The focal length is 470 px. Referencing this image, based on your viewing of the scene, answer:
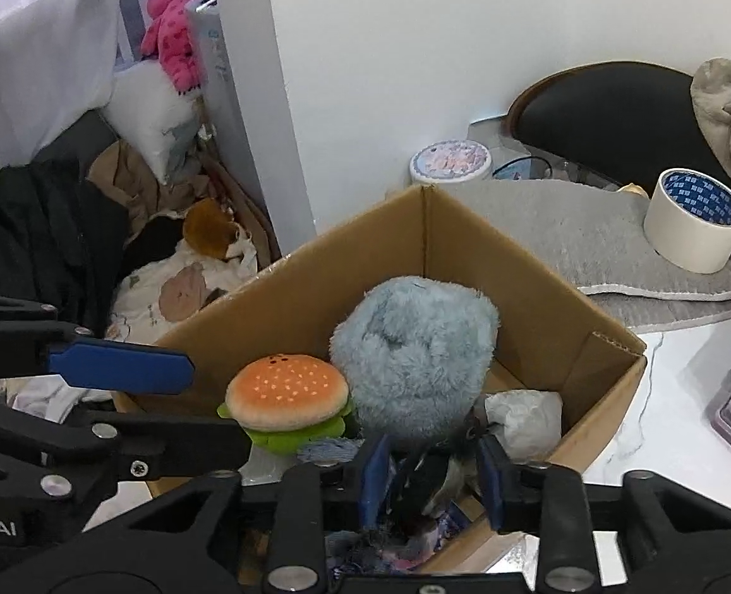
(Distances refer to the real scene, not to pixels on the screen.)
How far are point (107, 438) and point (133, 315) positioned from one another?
1.41 metres

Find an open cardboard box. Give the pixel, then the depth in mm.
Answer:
[553,318], 219 mm

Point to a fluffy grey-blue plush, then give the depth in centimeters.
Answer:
(417, 356), 21.6 centimeters

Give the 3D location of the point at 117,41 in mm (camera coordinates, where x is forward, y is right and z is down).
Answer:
(1306, -897, -896)

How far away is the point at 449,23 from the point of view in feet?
2.05

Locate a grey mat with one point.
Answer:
(546, 229)

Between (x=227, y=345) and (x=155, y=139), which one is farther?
(x=155, y=139)

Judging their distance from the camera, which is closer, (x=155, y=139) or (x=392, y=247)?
(x=392, y=247)

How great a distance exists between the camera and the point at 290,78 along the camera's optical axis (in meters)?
0.56

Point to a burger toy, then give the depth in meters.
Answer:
(287, 393), 0.207 meters

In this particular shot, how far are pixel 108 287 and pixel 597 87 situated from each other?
143.2 centimetres

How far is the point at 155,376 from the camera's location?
6.50 inches

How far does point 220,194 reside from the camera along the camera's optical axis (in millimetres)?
1529

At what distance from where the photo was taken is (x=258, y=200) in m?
1.31

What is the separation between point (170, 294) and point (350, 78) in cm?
101.1

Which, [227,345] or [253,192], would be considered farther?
[253,192]

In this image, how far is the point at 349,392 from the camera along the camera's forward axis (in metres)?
0.22

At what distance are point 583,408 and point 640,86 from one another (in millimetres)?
672

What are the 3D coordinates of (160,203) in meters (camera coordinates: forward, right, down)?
(1.566, -0.745, -0.340)

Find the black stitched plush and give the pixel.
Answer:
[429, 485]

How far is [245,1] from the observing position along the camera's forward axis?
52.9 cm

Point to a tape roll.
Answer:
[695, 217]

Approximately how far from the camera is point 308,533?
6.8 cm
